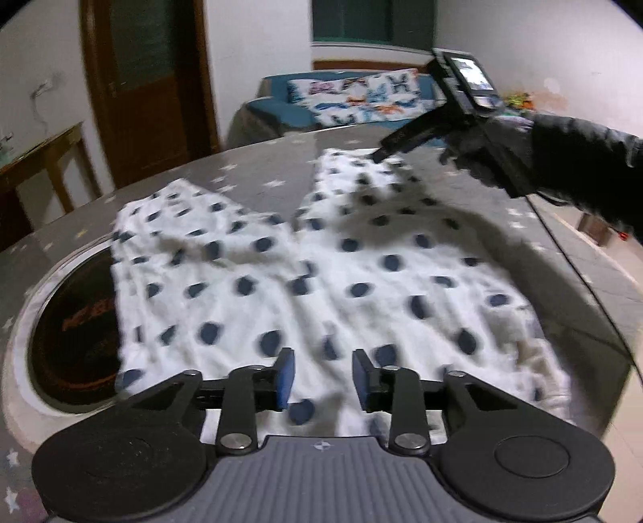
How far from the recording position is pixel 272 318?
0.724ft

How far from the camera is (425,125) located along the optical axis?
0.279 m

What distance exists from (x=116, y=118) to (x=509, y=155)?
238.7 cm

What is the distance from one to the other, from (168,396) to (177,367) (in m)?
0.125

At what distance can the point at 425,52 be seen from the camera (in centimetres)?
251.7

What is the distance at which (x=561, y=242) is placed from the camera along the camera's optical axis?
11.90 inches

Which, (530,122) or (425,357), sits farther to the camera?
(530,122)

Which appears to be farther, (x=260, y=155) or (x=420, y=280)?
(x=260, y=155)

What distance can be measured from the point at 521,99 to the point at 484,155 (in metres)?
3.038

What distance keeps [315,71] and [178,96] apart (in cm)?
104.9

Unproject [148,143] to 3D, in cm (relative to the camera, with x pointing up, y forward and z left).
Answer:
(104.7, 179.4, 131.9)

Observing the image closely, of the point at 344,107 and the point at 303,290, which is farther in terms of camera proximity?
the point at 344,107

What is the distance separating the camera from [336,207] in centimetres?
34.2

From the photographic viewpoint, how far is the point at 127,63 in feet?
4.396

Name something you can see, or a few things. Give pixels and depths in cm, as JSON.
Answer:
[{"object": "star-print table", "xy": [261, 168], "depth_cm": 44.7}]

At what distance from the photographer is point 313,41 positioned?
2.064m

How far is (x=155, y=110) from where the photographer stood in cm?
167.1

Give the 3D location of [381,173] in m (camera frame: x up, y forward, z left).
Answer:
(0.164, 0.423, -0.087)
